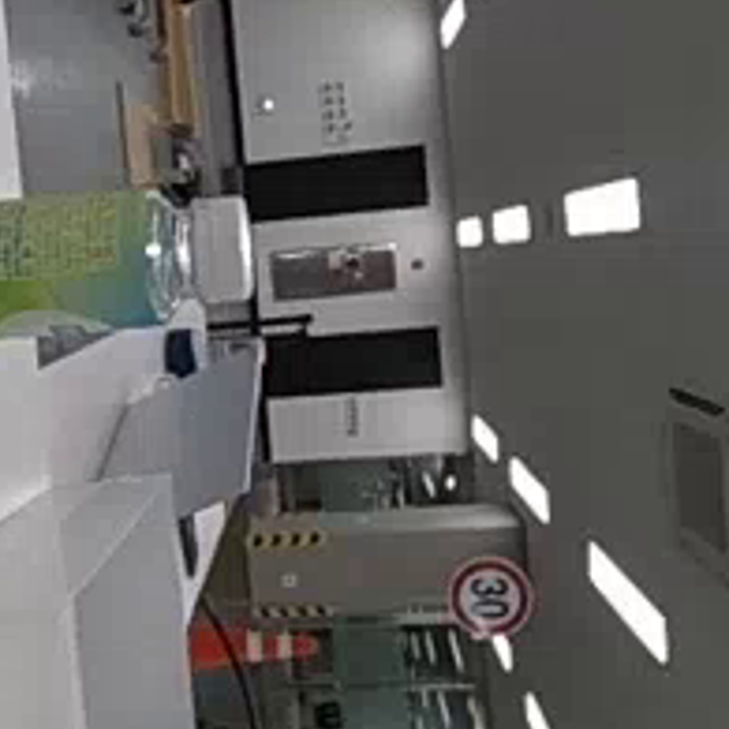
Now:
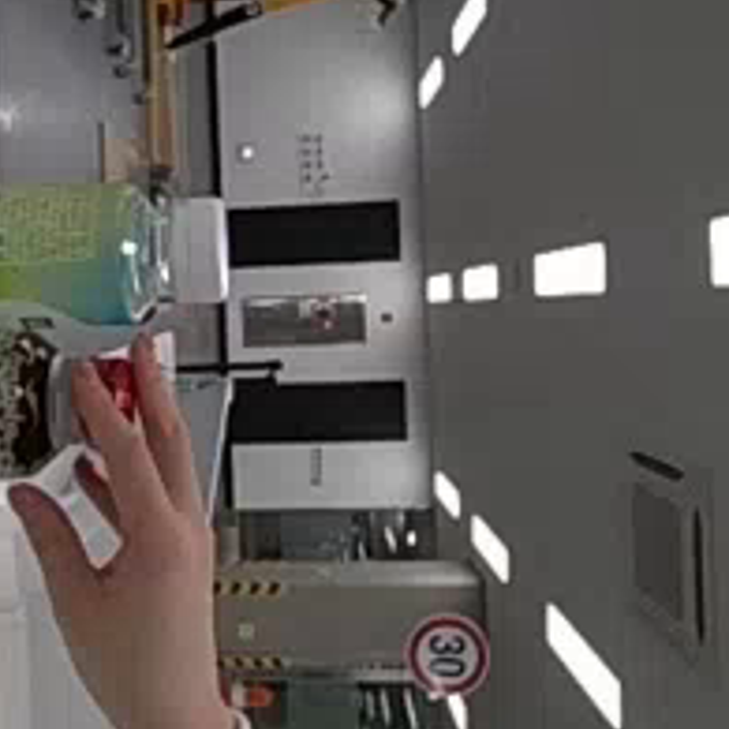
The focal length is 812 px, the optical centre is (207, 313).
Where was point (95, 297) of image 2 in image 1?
[123, 302]
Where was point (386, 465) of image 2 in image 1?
[423, 411]
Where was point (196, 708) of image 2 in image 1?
moved
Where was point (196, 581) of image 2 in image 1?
moved
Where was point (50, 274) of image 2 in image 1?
[77, 284]
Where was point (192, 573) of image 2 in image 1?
moved
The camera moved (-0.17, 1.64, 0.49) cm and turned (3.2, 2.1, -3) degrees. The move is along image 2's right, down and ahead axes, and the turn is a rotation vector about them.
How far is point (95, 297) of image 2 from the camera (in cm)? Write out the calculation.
Match in image 1: (123, 302)
Lens distortion: small
With the camera's turn undone = (123, 302) rotated by (-3.2, -2.1, 3) degrees = (92, 342)
Parallax in y = 342 - 297 = 45 px
Pixels from centre = 342 - 313 = 29 px
Depth = (focal length · move down - pixels from centre · move ahead) / parallax = (812 · 1.64 - 29 · 0.49) / 45 = (1331.68 - 14.21) / 45 = 1317.47 / 45 = 29.3 cm
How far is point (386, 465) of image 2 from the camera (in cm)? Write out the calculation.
Match in image 1: (423, 411)
Lens distortion: small
With the camera's turn undone = (423, 411) rotated by (-3.2, -2.1, 3) degrees = (387, 467)
Parallax in y = 467 - 465 = 2 px, too small to triangulate
Estimated depth ≈ 663.0 cm
